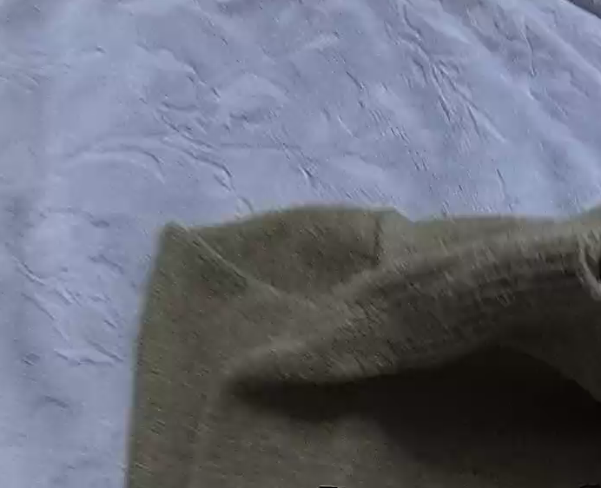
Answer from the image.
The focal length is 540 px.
### For this image, determine the depth of the sleeve at (458, 307).
0.141 m

### What is the direct line distance between the sleeve at (458, 307) and the lilac bedspread at (23, 203)?
0.170 m

### How far off is point (43, 163) from whoever took this picture?
0.205 m

### Compare the lilac bedspread at (23, 203) with point (447, 429): which one is closer to the camera?
Point (447, 429)

### If you measured straight from point (43, 163) to point (92, 444) with a ruler, what would you get?
0.113 m

